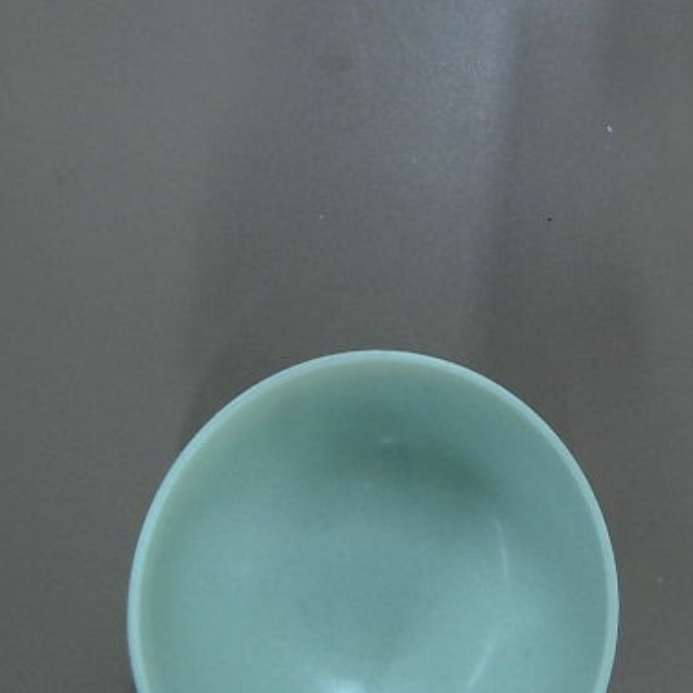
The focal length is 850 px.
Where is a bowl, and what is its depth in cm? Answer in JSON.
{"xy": [375, 526], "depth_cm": 28.8}
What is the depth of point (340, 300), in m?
0.310
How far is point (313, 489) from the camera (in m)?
0.287
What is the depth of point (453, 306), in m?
0.312
